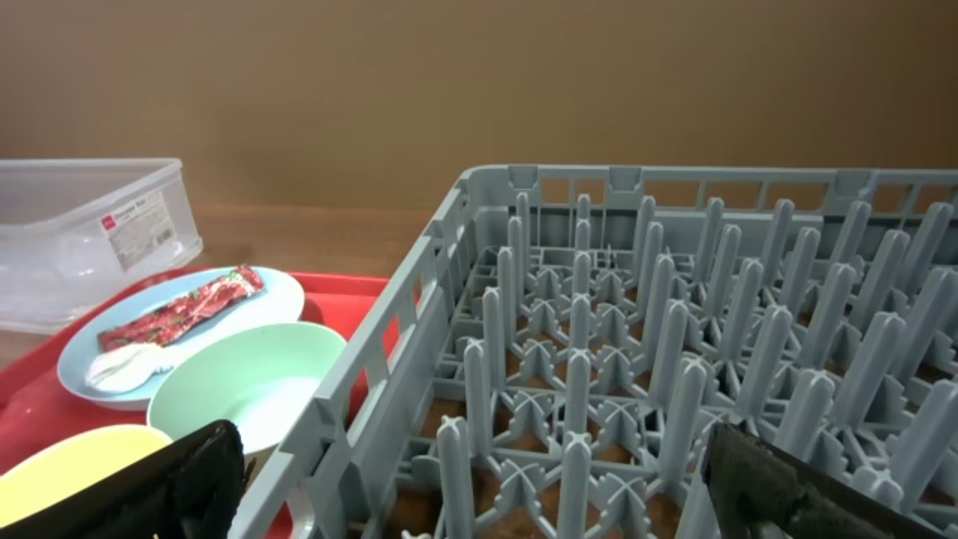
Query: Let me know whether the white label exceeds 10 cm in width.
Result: no
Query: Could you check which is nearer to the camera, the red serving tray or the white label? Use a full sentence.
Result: For the red serving tray versus the white label, closer to the camera is the red serving tray.
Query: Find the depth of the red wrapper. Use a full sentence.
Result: The camera sees the red wrapper at a depth of 41.1 cm.
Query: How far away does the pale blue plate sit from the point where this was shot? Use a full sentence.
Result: The estimated depth of the pale blue plate from the camera is 43.8 cm.
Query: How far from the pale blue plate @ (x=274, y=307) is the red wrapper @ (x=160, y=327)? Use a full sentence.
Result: The actual distance between the red wrapper @ (x=160, y=327) and the pale blue plate @ (x=274, y=307) is close to 9.2 cm.
